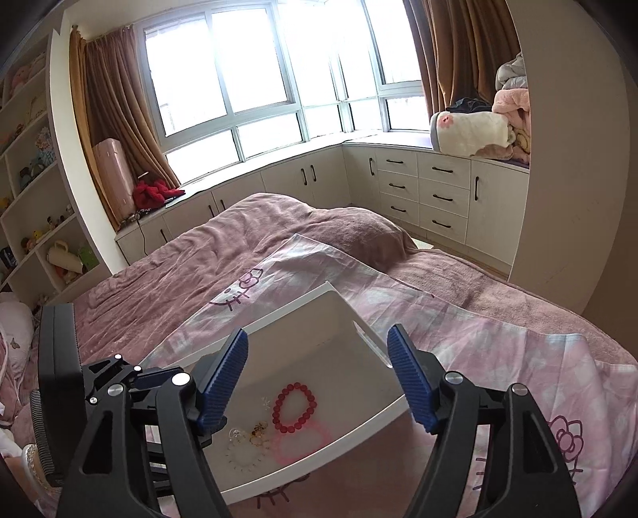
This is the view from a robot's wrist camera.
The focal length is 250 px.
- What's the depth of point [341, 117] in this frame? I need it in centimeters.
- 235.4 cm
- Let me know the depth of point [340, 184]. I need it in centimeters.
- 192.0 cm
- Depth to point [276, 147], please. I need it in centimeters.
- 216.1 cm
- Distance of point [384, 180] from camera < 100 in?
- Yes
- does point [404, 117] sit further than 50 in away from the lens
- Yes
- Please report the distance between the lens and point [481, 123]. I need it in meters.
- 0.823 m
